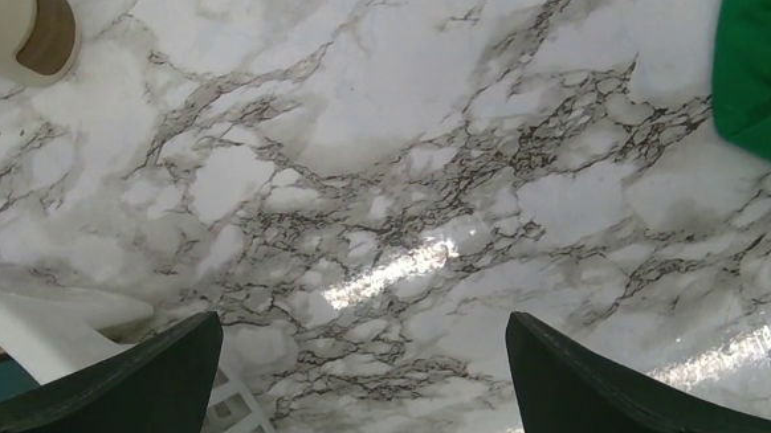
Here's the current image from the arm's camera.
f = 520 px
Determine whether the green cloth at [757, 86] is positioned to the right of the gripper in the frame.
Yep.
How far forward until the jaws are level with the green cloth at [757, 86]?
0.163 meters.
